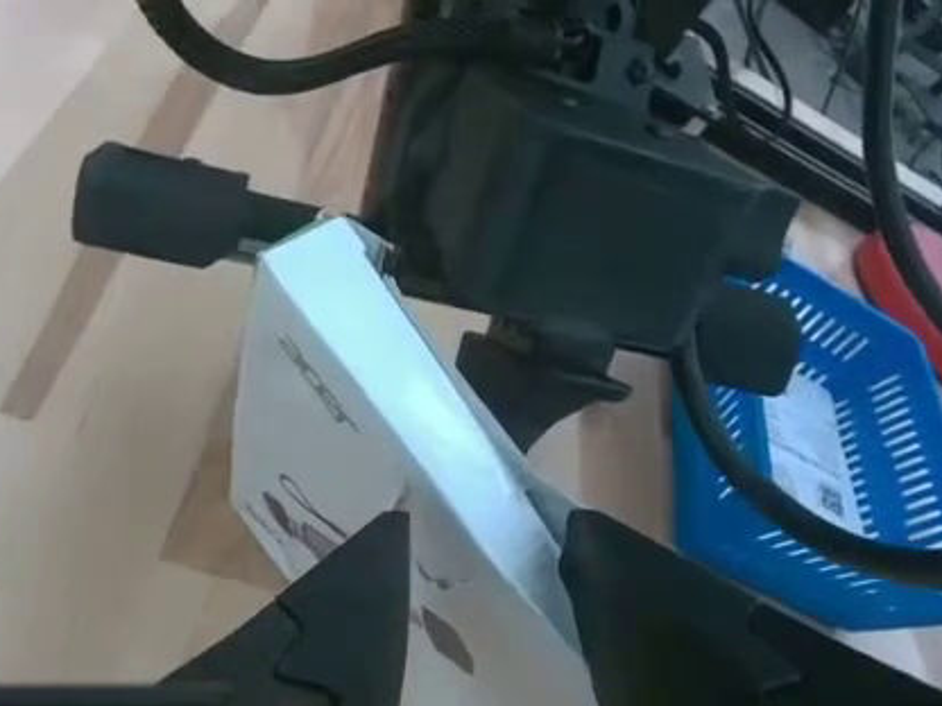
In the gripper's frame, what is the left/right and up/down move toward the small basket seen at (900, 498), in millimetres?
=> Right 181 mm; down 80 mm.
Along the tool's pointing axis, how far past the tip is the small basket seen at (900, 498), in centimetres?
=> 16.7 cm.
